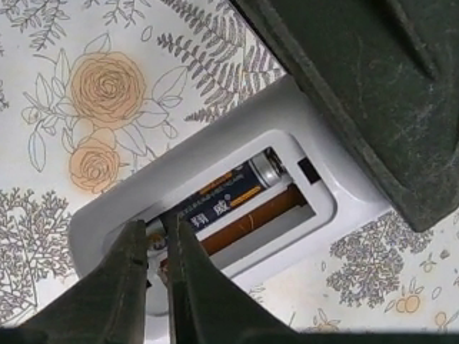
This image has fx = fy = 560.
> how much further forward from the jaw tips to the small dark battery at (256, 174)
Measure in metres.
roughly 0.010 m
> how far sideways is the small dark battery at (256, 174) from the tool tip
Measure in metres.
right by 0.026 m
